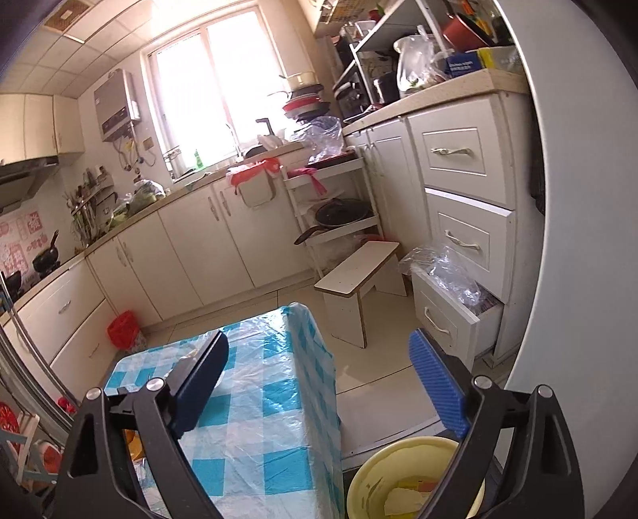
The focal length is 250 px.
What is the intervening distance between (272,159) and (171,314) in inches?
46.27

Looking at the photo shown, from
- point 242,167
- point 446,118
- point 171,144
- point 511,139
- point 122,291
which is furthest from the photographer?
point 171,144

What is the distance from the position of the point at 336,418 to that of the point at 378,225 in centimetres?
87.9

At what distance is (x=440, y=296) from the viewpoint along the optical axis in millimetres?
584

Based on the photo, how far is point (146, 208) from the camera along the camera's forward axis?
45.17 inches

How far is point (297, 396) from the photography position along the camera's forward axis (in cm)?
28.9

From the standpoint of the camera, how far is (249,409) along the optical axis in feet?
0.928

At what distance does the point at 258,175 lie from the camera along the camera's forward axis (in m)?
1.084

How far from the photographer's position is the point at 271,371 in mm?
342

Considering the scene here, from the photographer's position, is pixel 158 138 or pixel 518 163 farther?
pixel 158 138

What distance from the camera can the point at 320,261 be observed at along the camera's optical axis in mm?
1207

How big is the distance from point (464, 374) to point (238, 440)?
29.3cm

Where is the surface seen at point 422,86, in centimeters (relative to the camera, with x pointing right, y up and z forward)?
(24.1, 40.7, 43.6)

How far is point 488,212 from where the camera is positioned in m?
0.417

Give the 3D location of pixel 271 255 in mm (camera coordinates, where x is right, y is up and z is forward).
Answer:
(-267, 24, 1371)

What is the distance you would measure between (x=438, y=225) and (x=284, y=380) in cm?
58.4

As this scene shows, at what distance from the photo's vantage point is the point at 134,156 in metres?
1.422

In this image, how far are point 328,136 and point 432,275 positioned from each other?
682mm

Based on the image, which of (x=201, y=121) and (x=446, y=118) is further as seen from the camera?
(x=201, y=121)

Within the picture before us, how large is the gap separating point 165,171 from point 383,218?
1620 mm

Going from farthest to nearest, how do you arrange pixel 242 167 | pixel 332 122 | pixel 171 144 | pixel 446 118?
pixel 171 144, pixel 242 167, pixel 332 122, pixel 446 118

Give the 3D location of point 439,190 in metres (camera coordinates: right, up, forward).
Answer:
(0.325, 0.189, 0.594)

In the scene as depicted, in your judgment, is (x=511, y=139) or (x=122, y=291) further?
(x=122, y=291)
